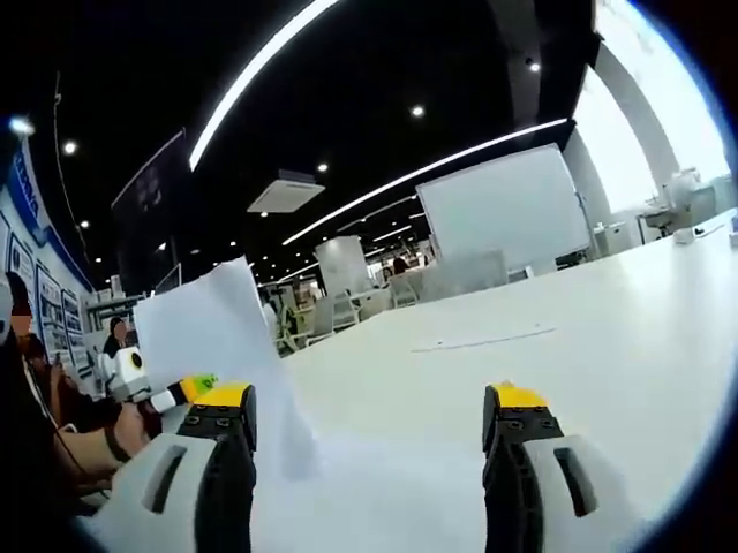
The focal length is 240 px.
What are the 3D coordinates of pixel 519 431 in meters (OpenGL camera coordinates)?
(0.052, -0.053, -0.060)

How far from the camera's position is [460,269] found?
3.630 feet

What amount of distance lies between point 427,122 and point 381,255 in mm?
2815

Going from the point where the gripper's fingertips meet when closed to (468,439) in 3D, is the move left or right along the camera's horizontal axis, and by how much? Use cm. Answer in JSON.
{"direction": "right", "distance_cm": 8.0}

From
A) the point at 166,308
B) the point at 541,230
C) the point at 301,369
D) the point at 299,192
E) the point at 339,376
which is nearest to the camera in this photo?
the point at 166,308

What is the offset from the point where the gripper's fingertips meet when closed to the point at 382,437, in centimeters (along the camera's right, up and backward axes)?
(0.2, -11.4, -9.5)

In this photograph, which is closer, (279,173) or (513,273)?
(513,273)

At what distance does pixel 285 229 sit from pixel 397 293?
2.87m

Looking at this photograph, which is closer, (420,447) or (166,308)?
(420,447)

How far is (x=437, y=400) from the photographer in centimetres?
26.8

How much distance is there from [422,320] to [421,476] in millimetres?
641

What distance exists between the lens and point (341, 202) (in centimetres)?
460.4

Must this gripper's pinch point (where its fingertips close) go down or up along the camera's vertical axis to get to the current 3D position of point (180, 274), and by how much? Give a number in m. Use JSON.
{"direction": "up", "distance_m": 0.072}

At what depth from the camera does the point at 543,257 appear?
1043 mm

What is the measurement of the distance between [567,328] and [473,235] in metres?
0.98

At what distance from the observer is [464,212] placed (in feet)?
3.95

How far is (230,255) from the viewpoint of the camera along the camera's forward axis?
4.77 metres

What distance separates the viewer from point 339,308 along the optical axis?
12.131ft

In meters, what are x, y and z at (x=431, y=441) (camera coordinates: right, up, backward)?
(0.060, -0.156, -0.191)

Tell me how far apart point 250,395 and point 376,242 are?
5017 mm

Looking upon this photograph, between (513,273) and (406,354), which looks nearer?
(406,354)

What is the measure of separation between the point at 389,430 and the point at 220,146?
3128mm

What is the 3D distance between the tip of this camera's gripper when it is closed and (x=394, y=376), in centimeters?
28.7

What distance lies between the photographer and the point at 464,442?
17.2 centimetres

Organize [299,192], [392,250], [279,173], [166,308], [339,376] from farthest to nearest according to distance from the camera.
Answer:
1. [392,250]
2. [299,192]
3. [279,173]
4. [339,376]
5. [166,308]

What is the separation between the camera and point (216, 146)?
6.916ft

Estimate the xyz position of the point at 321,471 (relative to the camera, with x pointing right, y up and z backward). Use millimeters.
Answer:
(-47, -186, -177)
